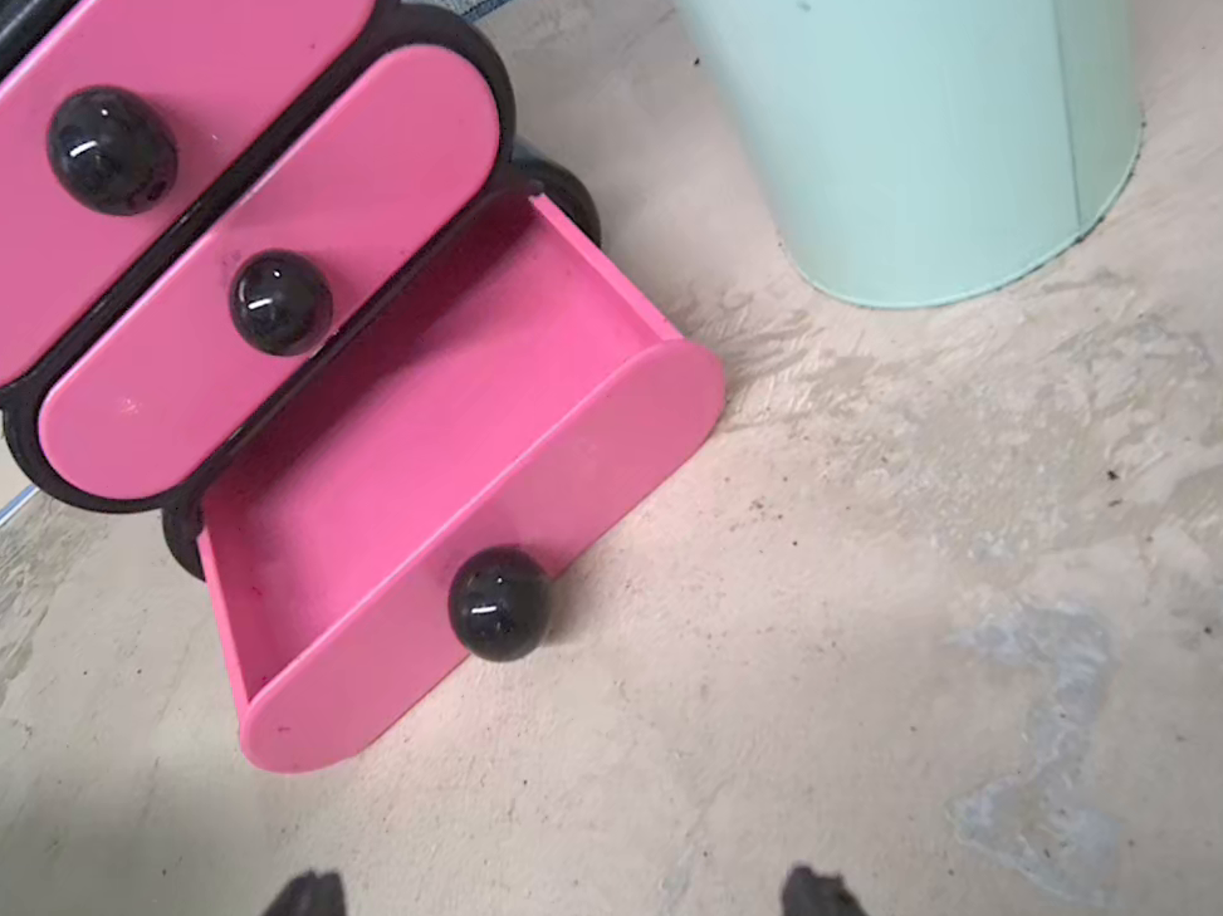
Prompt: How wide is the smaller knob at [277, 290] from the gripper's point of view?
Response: ~2.9 cm.

